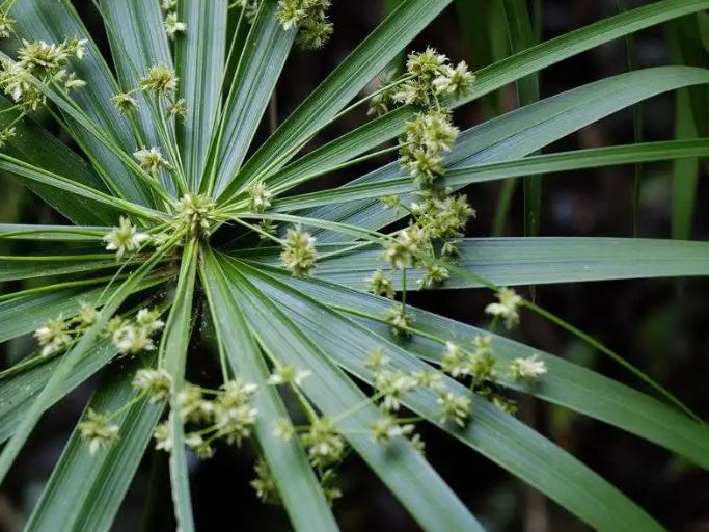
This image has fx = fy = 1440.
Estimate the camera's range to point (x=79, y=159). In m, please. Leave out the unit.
0.309
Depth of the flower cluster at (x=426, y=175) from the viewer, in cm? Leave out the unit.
28.4
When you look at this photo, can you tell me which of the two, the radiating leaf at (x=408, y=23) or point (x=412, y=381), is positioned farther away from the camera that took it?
radiating leaf at (x=408, y=23)
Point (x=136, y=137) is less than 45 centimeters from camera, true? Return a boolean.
True
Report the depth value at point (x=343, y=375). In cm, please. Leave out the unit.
26.9
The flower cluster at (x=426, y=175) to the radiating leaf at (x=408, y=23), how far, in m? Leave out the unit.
0.038
